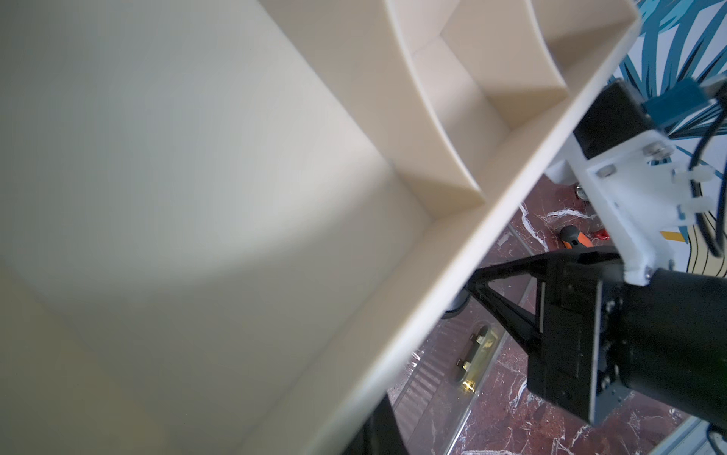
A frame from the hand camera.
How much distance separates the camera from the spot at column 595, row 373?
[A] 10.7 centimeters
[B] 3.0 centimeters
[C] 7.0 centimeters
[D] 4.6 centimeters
[A] 10.7 centimeters
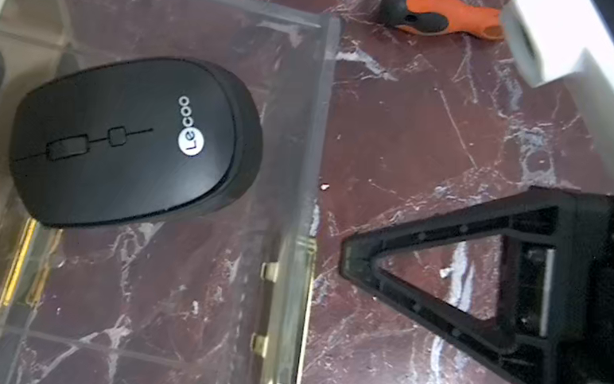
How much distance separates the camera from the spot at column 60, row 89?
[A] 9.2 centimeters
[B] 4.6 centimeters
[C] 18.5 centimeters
[C] 18.5 centimeters
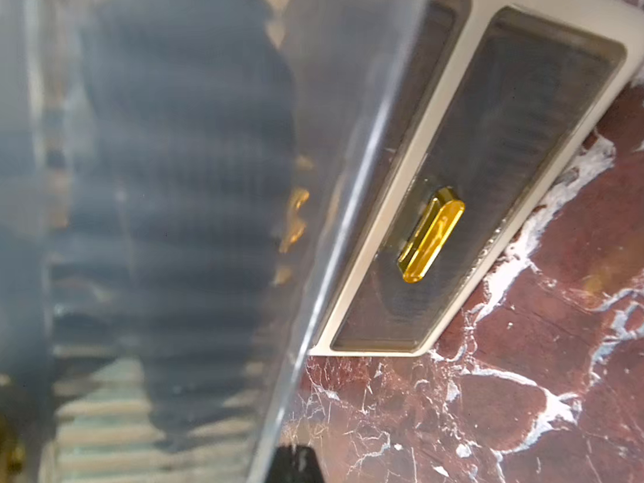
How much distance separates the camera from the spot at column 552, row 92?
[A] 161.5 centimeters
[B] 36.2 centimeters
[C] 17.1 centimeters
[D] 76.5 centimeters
[C] 17.1 centimeters
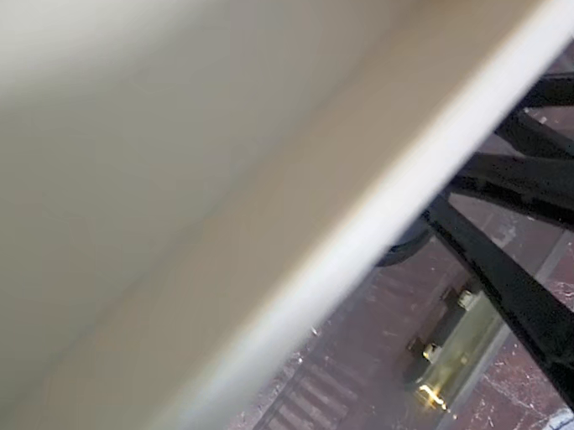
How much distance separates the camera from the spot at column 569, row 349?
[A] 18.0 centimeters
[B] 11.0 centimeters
[A] 18.0 centimeters
